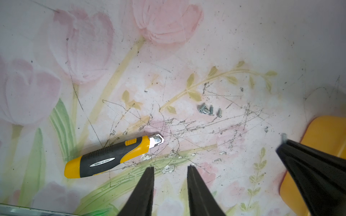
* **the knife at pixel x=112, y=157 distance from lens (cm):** 19.6
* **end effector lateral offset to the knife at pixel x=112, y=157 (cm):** 9.4 to the left
